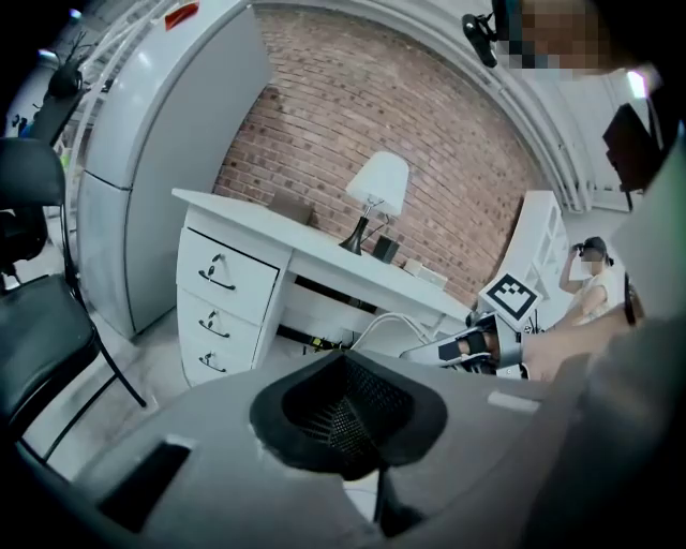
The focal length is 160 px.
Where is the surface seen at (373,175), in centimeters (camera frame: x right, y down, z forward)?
(9.4, -30.0, 46.0)

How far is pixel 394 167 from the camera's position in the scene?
458 millimetres

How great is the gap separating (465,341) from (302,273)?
35.9cm

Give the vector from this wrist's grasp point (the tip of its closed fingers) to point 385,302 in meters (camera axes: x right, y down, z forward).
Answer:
(0.110, 0.036, 0.336)

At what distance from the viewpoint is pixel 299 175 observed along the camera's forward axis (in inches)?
31.08

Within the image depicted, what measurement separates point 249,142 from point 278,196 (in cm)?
43.4

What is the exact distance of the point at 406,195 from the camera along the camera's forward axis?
88.0 cm

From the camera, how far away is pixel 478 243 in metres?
1.030

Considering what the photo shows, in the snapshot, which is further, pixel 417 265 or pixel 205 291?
pixel 417 265

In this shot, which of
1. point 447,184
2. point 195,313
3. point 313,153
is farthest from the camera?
point 447,184

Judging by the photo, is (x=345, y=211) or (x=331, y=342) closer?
(x=345, y=211)

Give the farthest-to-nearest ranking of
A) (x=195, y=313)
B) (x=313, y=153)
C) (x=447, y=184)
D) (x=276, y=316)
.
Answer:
(x=447, y=184) > (x=313, y=153) > (x=276, y=316) > (x=195, y=313)

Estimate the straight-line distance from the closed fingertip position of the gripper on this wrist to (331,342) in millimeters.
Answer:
1044

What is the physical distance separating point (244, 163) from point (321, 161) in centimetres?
43.3

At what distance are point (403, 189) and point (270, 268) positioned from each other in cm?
48.0

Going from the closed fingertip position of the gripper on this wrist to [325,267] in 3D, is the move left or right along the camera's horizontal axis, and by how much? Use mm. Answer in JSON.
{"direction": "left", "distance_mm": 54}

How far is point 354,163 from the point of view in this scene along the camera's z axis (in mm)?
799

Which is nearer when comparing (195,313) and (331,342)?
(195,313)

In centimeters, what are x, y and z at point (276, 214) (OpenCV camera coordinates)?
(-28.8, -24.1, 64.3)

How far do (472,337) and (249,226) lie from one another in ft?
1.330

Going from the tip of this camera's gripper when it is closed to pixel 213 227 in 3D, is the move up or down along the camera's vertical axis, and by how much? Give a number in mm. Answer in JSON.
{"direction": "up", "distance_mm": 163}

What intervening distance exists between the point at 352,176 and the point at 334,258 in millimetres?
686

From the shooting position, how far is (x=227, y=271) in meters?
0.356

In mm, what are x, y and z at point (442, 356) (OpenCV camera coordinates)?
(114, 98, 158)

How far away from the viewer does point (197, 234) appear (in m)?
0.327

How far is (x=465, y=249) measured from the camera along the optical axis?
1.029 meters

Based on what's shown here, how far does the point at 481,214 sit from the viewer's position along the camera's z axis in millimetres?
965
